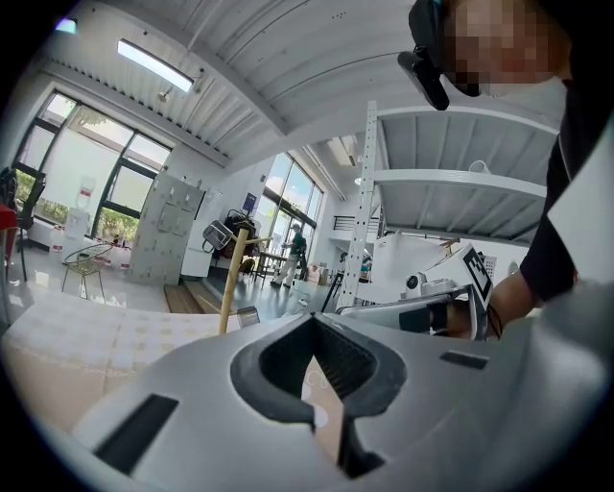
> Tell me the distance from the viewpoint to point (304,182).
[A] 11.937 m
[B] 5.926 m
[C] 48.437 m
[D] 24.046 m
B
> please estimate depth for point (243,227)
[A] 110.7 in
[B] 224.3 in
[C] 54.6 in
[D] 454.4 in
A
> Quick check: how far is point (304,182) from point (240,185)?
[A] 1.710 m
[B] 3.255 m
B
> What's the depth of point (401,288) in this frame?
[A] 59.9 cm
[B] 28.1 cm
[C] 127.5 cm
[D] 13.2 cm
A
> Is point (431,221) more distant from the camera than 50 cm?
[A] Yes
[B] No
A
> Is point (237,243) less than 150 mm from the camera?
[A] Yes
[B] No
B
